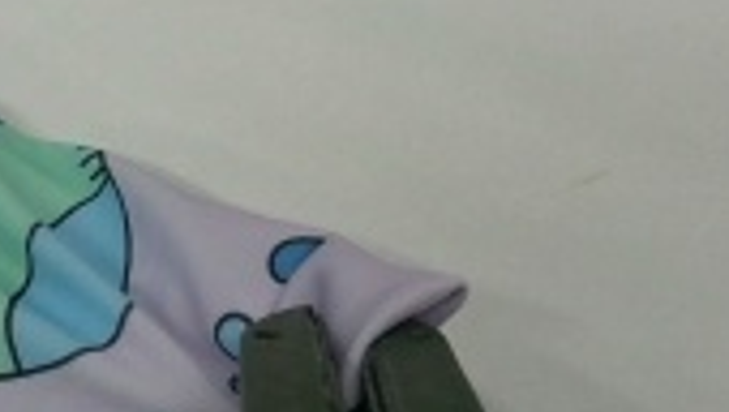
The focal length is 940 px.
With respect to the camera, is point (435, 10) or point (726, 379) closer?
point (726, 379)

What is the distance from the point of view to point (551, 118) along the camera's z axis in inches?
5.57

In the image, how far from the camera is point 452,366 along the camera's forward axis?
0.292 feet

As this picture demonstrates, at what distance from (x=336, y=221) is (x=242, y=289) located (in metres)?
0.028

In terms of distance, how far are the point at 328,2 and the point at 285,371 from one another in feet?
0.273

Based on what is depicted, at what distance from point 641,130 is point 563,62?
16 mm

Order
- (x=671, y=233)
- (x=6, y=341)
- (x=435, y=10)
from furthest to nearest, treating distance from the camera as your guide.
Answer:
(x=435, y=10), (x=671, y=233), (x=6, y=341)

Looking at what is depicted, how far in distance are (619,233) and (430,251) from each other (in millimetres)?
25

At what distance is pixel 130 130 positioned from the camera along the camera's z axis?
139mm

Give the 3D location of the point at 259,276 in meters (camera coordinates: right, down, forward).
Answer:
(-0.012, 0.008, 0.105)

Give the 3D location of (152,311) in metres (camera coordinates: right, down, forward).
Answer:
(-0.025, 0.013, 0.109)

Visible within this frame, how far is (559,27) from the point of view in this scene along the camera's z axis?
152 mm

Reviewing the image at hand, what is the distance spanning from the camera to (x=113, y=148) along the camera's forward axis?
5.22 inches

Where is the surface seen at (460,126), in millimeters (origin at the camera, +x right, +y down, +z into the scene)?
(13, -11, 141)

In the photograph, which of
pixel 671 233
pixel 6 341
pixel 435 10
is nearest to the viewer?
pixel 6 341

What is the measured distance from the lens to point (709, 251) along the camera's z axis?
0.128m

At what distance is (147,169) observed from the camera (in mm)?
121

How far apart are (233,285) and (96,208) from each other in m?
0.024

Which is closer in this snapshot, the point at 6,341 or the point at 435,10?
the point at 6,341

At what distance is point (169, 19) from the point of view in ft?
0.503

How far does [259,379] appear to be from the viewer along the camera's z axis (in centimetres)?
8.6

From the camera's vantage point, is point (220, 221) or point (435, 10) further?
point (435, 10)
